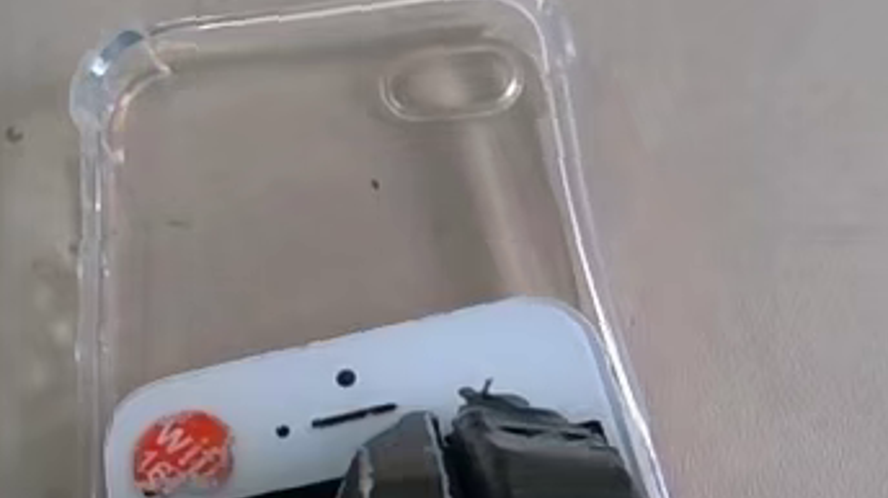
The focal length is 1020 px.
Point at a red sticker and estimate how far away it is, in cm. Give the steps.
Position in the image: (179, 458)
Edges: (133, 462), (232, 442)
Span in pixels = √((232 − 133)² + (462 − 442)²) = 101 px
Actual span ≈ 1.1 cm
Depth = focal length × actual span ÷ span in pixels = 1020 × 1.1 ÷ 101 = 11.1 cm
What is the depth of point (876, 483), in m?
0.110
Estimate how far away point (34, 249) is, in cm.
13.1
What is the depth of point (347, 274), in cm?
12.6
